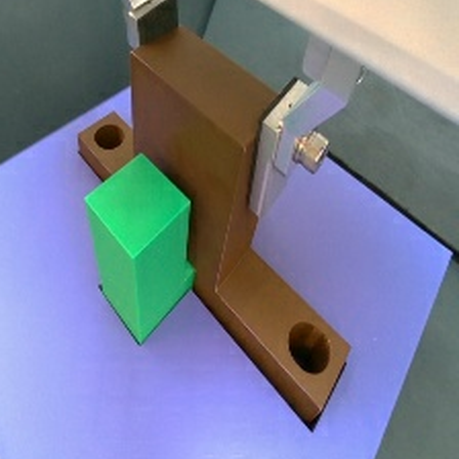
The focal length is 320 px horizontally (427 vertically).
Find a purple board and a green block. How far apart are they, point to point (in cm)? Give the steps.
Purple board: at (56, 380), depth ≈ 14.1 cm
Green block: at (140, 220), depth ≈ 12.3 cm
Offset across the image ≈ 6.7 cm
Depth offset = 14.1 - 12.3 = 1.8 cm
Total distance = √(offset across the image² + depth offset²) = √(6.7² + 1.8²) = 6.9 cm
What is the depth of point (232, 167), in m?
0.116
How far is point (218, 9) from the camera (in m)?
0.385
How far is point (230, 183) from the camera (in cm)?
12.0
